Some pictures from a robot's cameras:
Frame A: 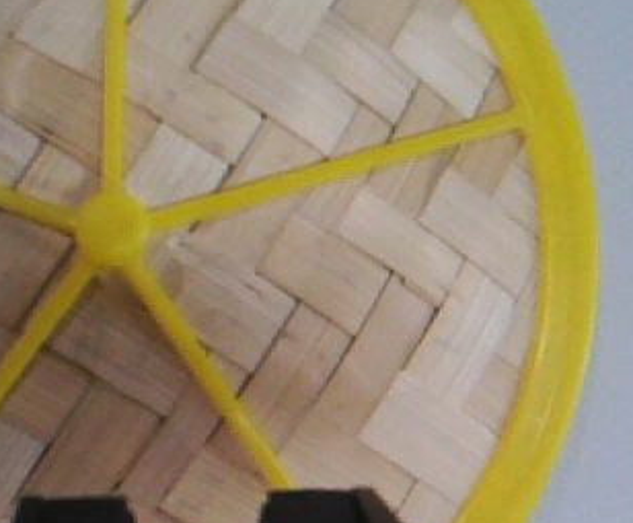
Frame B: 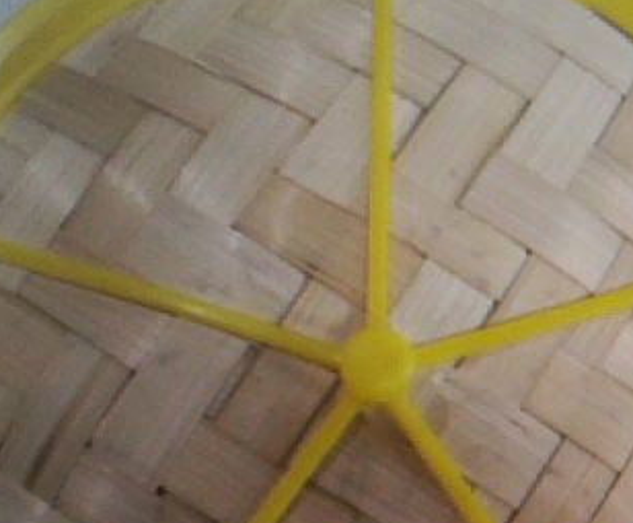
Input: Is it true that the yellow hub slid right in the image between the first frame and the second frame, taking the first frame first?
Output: yes
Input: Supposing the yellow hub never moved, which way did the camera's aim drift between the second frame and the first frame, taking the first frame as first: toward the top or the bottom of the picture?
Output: the top
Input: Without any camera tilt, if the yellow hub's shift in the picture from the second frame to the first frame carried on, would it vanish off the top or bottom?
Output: top
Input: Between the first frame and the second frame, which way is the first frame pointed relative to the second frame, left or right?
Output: right
